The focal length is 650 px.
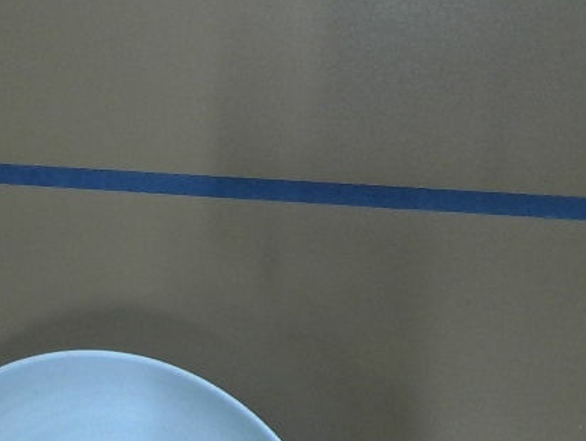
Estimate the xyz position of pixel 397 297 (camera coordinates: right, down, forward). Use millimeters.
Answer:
(47, 35, 291)

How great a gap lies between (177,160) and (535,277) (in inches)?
6.74

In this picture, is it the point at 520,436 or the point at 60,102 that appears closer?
the point at 520,436

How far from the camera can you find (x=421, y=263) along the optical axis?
11.44 inches

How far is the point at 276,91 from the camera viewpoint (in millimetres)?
303

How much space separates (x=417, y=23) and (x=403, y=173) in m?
0.068

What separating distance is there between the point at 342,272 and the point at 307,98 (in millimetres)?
81

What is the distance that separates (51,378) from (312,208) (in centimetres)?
14.0

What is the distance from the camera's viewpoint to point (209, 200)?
0.306 metres

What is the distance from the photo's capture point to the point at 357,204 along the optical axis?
0.970 feet

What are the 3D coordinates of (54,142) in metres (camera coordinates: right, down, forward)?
(-0.115, -0.038, 0.319)

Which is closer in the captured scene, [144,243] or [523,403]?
[523,403]

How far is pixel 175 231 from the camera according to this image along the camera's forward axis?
30.8cm

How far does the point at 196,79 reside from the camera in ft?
1.015

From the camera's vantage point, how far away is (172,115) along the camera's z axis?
31.0 centimetres

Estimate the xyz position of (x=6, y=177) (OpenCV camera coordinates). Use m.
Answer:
(-0.140, -0.021, 0.322)

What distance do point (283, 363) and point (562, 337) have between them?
0.406ft

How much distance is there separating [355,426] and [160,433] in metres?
0.089

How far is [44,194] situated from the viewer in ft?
1.046

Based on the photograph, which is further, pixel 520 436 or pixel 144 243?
pixel 144 243

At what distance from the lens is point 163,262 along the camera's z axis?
309mm
